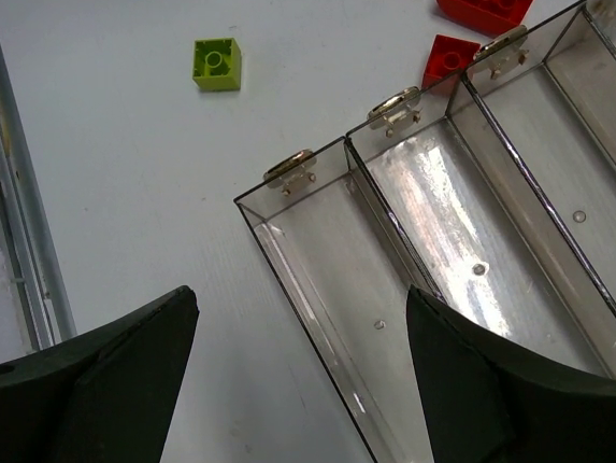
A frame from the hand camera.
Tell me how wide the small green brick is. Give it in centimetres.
3.6
